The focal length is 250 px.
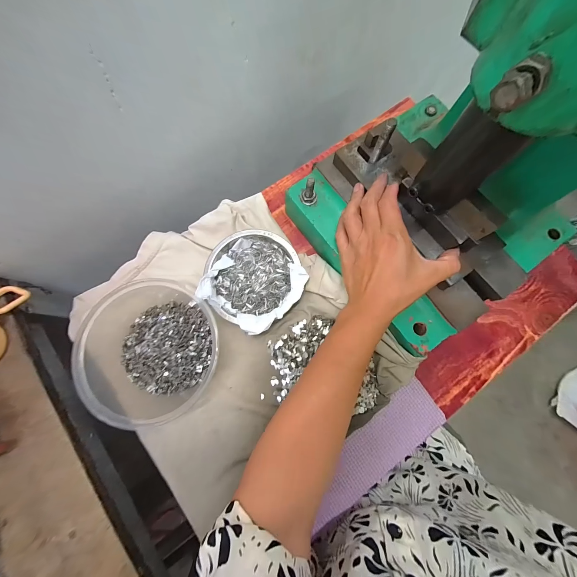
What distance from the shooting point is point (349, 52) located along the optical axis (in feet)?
1.210

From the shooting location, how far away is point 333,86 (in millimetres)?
399

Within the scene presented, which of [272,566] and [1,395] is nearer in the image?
[272,566]

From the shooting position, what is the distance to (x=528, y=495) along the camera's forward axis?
2.909ft

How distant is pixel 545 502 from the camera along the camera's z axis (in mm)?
874

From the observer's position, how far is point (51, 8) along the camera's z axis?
0.283 metres

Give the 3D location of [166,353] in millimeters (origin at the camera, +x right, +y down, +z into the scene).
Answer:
(-139, 74, 281)

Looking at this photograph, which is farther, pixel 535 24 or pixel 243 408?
pixel 243 408

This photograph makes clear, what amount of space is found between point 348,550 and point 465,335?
0.903 ft

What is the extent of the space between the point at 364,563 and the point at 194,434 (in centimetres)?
20.0

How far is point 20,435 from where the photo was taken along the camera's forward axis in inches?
10.44

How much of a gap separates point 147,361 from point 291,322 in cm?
17.4

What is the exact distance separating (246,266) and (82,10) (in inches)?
14.51

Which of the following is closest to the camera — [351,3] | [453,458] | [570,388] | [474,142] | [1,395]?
[474,142]

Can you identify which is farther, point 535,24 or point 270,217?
point 270,217

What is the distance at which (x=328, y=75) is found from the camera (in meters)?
0.385

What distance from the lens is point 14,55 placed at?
0.253 m

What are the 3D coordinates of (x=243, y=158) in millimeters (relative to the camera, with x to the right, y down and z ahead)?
(-79, -225, 429)

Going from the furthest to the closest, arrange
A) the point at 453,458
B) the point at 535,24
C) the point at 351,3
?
1. the point at 453,458
2. the point at 351,3
3. the point at 535,24

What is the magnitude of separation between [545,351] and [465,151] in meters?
1.345

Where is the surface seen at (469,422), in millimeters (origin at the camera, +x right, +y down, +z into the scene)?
(760, 561, 1036)

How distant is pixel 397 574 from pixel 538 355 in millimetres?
1323

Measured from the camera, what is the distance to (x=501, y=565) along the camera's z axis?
18.7 centimetres
